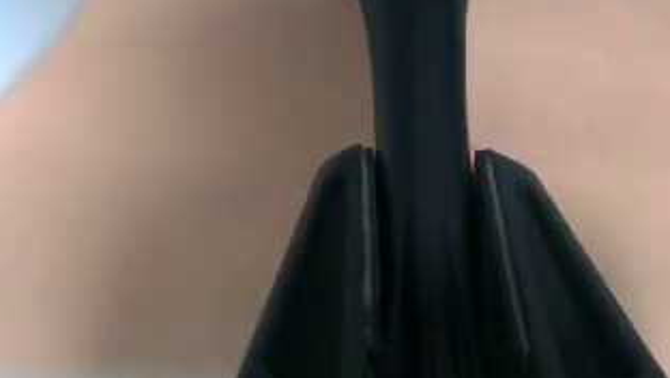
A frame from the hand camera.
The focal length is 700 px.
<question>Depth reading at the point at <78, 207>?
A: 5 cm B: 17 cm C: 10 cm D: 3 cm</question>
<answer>B</answer>
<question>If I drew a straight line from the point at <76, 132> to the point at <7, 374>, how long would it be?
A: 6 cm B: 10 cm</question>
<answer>A</answer>
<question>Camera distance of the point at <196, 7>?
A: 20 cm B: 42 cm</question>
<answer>A</answer>
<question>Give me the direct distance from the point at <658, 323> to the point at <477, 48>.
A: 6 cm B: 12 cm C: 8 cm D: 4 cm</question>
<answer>C</answer>
